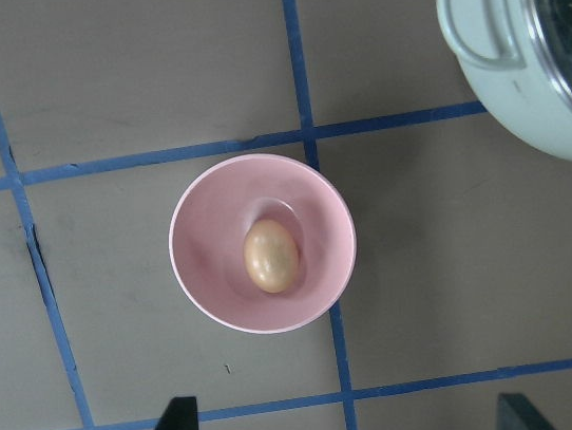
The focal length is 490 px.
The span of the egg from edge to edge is 1.7 in.
